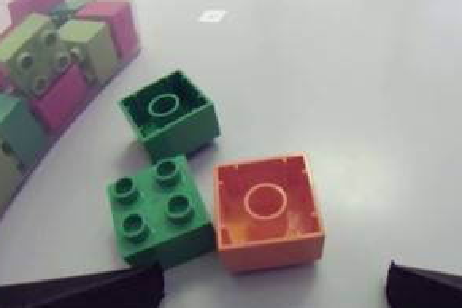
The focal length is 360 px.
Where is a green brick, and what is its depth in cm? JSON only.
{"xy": [161, 211], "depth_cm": 11.5}
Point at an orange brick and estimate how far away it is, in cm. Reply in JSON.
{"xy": [269, 211], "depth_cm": 11.9}
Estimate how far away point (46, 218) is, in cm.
13.7
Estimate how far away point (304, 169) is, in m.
0.118
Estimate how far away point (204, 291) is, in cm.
11.7
